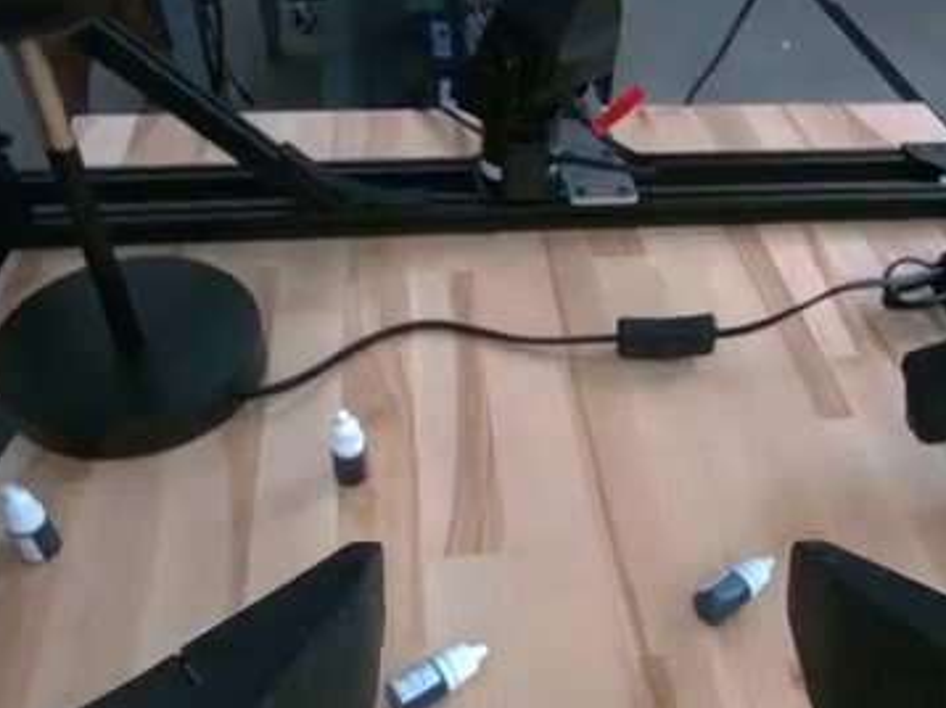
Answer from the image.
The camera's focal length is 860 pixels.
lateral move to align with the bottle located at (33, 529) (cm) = 24.7 to the left
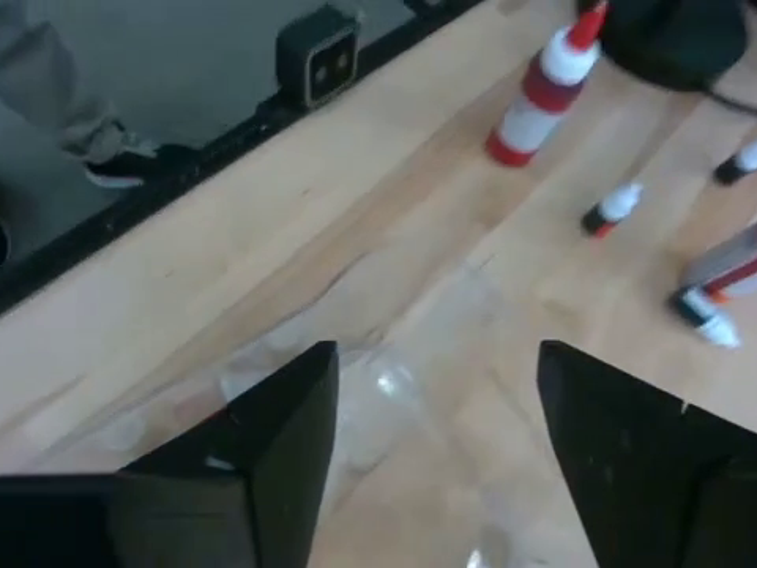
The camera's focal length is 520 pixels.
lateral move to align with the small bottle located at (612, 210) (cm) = 12.3 to the right
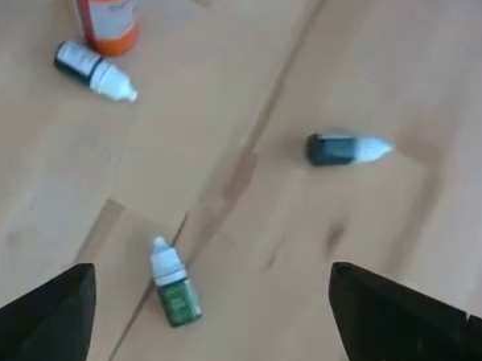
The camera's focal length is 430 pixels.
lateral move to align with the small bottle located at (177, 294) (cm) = 1.3 to the left
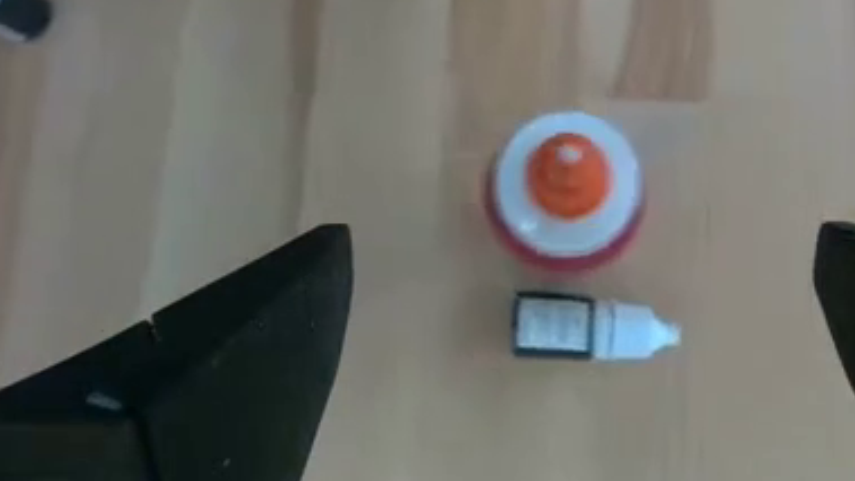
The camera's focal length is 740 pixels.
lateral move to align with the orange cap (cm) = 0.4 to the left
